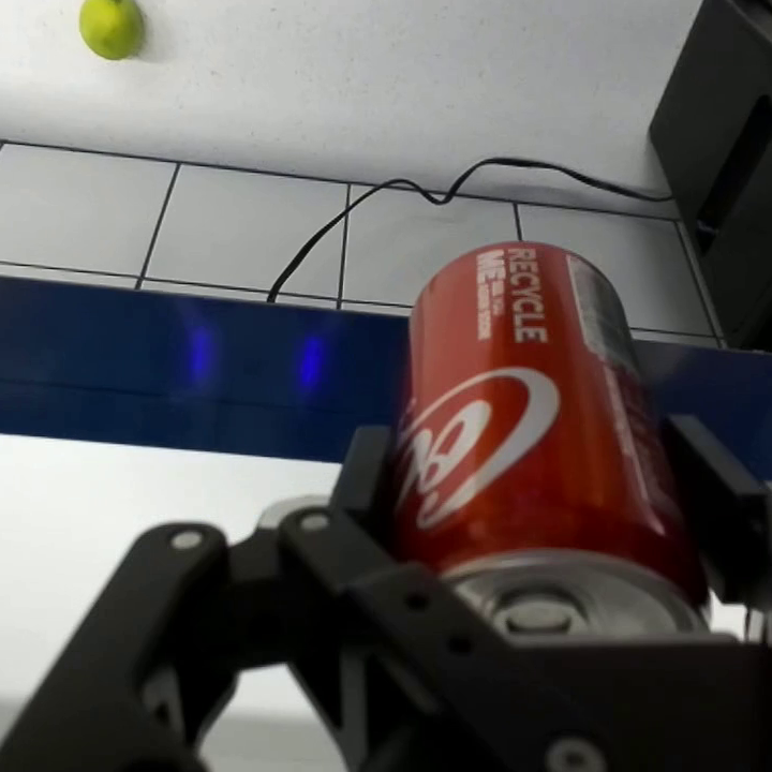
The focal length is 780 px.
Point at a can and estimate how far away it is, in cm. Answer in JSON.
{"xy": [537, 516], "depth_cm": 12.5}
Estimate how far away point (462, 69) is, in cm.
83.0
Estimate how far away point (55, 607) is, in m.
0.339
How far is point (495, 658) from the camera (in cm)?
8.2
